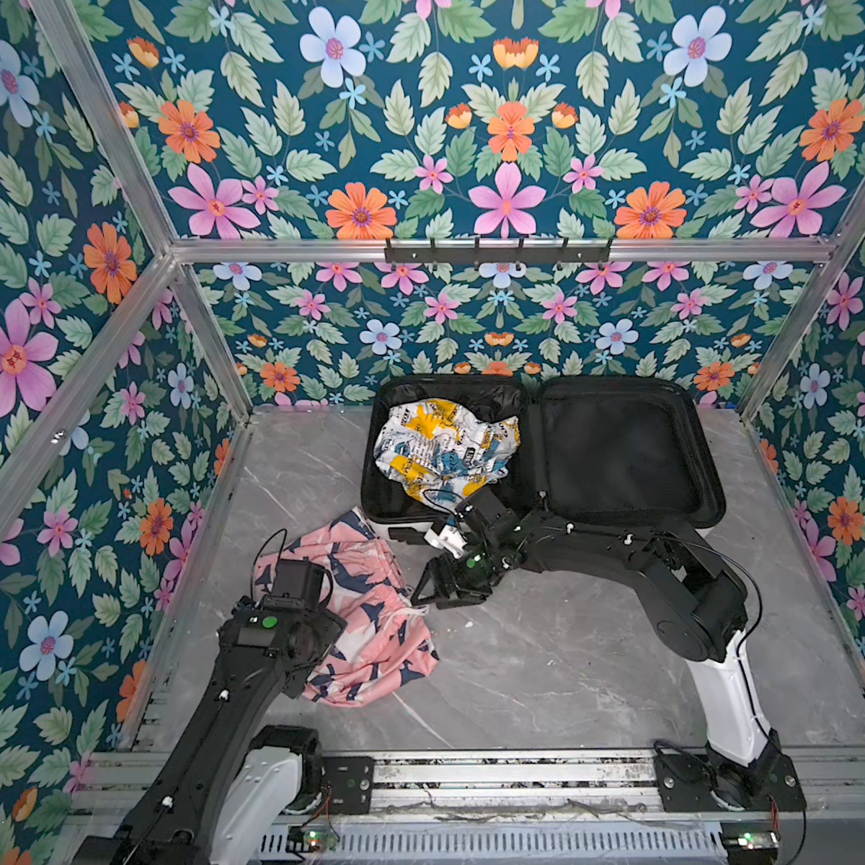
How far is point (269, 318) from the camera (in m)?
1.074
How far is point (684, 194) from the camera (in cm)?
88.6
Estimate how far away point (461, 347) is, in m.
1.140
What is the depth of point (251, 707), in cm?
51.1
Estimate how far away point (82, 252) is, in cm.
76.5
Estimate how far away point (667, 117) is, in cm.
79.5
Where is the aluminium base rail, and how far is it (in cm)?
(839, 781), 76.4 cm
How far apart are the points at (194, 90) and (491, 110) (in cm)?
43.1
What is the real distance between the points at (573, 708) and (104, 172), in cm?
109.7
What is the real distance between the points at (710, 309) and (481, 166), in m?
0.533
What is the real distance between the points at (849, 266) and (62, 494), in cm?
132.0
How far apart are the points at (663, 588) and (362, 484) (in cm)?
58.2
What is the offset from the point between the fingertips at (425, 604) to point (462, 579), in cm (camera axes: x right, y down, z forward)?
6.3, -5.6, -6.2
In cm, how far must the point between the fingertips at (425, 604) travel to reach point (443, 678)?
12.0
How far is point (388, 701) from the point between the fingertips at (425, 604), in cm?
15.8
